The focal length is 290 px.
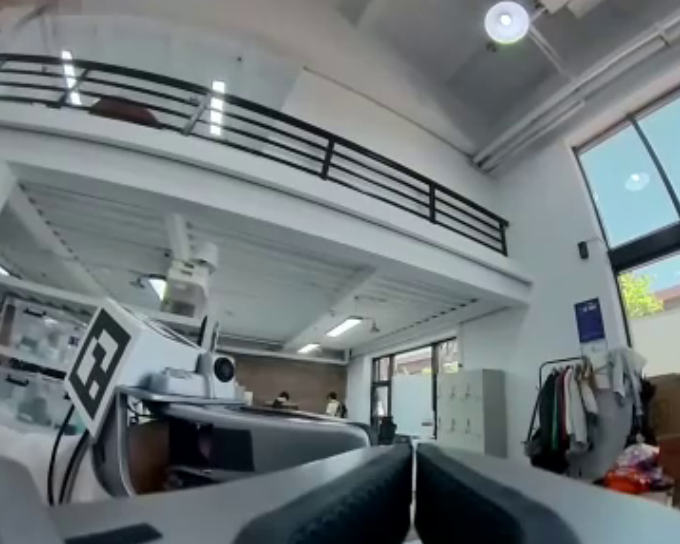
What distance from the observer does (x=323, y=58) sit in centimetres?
394.5

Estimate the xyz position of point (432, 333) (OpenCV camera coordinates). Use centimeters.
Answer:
(167.3, 113.5, 498.8)

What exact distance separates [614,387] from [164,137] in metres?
4.323

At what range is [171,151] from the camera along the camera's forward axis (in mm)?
2201

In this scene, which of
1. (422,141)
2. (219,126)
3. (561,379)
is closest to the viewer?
(561,379)

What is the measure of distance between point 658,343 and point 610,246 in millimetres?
1302

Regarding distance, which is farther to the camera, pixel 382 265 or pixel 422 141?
pixel 422 141

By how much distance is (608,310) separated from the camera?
212.0 centimetres

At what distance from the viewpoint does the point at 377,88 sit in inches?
159.82

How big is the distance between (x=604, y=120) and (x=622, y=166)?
29.40 inches

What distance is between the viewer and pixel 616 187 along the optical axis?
2.545m

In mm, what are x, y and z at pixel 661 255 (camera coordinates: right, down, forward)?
(3361, -296, 1870)

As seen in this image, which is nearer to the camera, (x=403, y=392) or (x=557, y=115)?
(x=557, y=115)

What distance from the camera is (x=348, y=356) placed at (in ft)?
24.544

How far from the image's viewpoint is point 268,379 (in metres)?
6.953

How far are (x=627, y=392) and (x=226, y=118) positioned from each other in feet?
15.983

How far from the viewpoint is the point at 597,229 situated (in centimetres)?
253.5

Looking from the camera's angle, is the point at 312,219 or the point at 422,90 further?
the point at 422,90

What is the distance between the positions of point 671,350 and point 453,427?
2.818m

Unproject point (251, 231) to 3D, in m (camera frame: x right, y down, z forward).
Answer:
(-0.765, -0.354, 2.535)

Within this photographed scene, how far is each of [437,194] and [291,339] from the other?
4450mm

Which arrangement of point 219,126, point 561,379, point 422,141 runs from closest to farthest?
1. point 561,379
2. point 219,126
3. point 422,141

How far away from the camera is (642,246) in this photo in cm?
207.6
